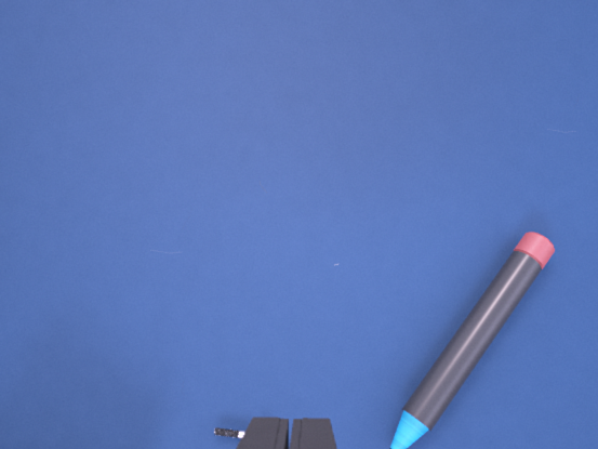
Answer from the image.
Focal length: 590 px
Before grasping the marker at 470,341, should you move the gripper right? Yes
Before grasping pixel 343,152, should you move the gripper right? Yes
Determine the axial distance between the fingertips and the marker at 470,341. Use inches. ~3 in
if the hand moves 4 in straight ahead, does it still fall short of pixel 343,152 Yes
